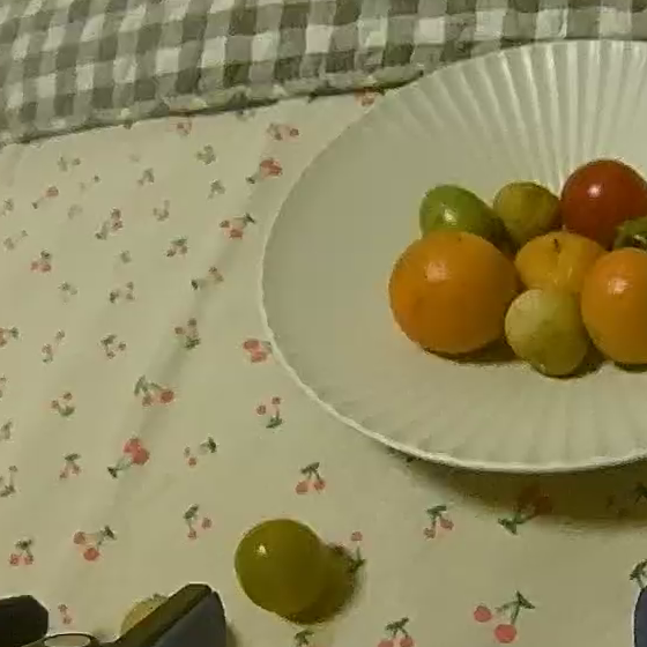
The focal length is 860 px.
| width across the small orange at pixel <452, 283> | 3.8 cm |
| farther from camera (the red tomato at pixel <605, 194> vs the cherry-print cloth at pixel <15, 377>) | the cherry-print cloth |
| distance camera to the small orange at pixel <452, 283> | 26.7 cm |
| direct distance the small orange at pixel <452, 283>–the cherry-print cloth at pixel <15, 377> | 21.5 cm |
